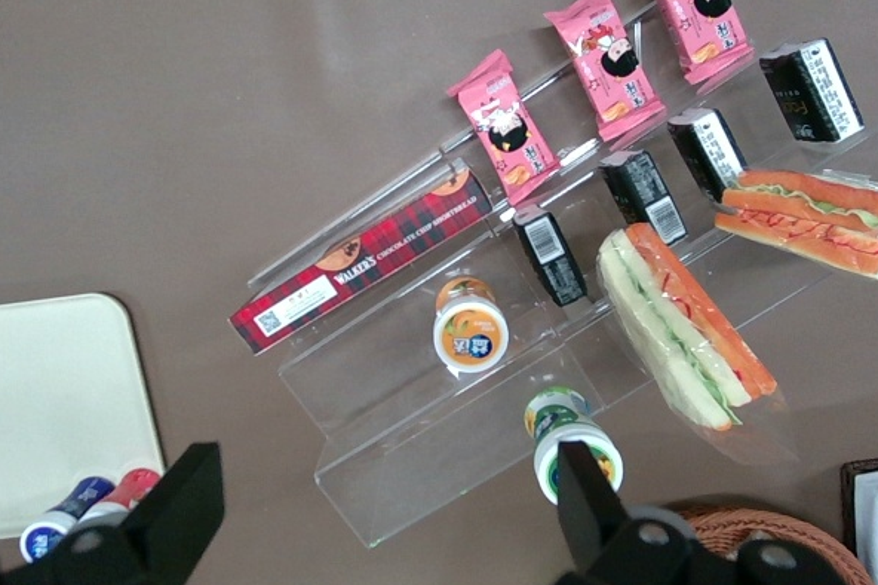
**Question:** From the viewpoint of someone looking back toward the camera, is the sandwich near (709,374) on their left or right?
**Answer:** Left.

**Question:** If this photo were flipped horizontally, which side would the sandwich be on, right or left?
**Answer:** Left.

